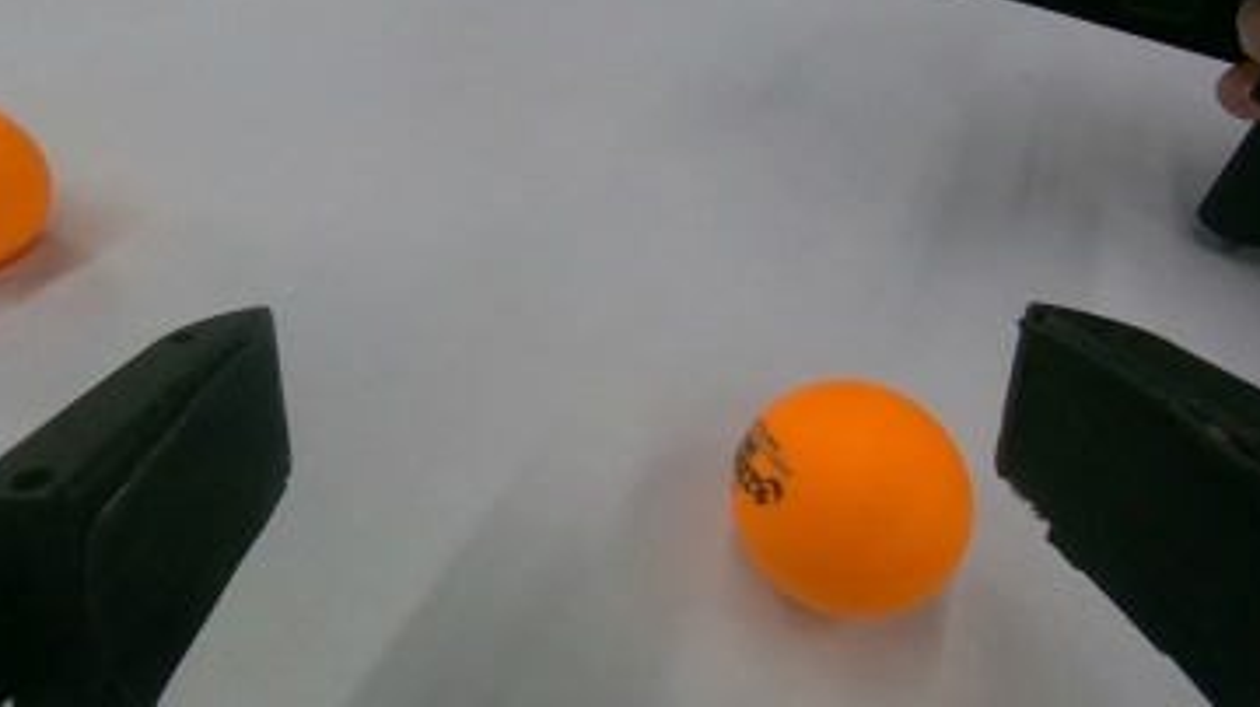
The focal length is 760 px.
**Question:** Does the orange ping-pong ball seen at [855, 495] measure less than 7 centimetres from side to side? True or false?
**Answer:** True

**Question:** What distance is the orange ping-pong ball seen at [855, 495] from the camera at?
**Answer:** 11.8 centimetres

